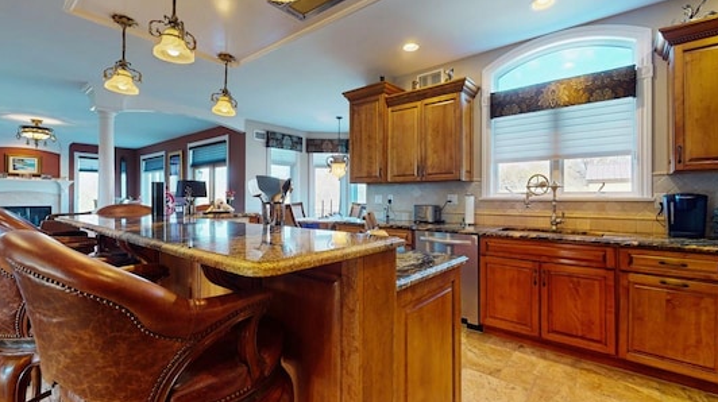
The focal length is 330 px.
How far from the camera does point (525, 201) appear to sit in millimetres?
3194

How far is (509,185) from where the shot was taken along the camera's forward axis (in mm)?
3405

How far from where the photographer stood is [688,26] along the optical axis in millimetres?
2192

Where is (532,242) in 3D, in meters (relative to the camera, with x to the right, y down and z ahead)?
(1.37, 0.32, 2.58)

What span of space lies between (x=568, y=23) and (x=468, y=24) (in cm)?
89

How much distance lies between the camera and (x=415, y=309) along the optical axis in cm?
126

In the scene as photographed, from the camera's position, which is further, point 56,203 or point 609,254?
point 56,203

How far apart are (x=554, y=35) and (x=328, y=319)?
11.0 feet

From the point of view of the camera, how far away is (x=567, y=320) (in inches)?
96.5

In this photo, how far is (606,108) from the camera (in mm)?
2854

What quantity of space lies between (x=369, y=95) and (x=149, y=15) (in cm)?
219

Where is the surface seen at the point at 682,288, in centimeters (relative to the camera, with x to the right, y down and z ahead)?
(202, 54, 202)

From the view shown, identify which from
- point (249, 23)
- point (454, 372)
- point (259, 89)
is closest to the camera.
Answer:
point (454, 372)

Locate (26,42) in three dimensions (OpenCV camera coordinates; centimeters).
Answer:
(-329, -157, 335)

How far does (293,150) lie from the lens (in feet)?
24.1

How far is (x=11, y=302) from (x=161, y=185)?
1844 mm

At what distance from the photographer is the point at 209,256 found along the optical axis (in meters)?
0.86

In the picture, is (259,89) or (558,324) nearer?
(558,324)

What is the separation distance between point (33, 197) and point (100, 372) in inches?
426

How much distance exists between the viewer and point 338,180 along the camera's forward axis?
781 cm

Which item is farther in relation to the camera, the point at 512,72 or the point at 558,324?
the point at 512,72

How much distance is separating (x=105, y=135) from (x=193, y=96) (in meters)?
1.30

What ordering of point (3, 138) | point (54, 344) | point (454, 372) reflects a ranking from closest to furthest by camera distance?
point (54, 344), point (454, 372), point (3, 138)
